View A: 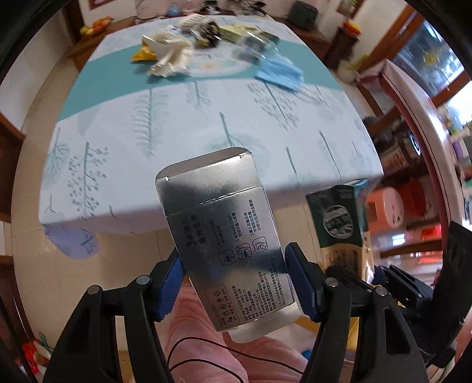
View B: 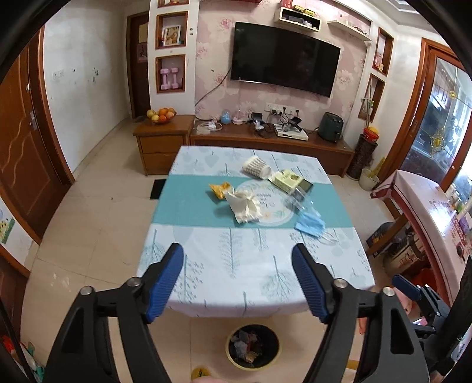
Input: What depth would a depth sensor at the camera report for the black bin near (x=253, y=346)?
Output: Approximately 69.1 centimeters
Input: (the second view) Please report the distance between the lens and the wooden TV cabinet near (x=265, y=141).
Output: Approximately 160.2 centimeters
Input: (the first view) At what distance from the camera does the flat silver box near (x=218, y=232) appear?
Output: Approximately 10.3 centimeters
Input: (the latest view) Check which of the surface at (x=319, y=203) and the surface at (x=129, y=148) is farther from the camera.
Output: The surface at (x=129, y=148)
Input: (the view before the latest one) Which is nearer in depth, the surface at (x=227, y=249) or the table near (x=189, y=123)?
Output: The surface at (x=227, y=249)
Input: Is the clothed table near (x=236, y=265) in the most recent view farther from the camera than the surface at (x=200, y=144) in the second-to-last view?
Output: Yes
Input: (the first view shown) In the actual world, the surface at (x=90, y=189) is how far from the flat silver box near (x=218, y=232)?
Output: Approximately 21.6 centimeters
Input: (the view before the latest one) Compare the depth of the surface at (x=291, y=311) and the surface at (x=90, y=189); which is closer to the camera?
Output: The surface at (x=291, y=311)
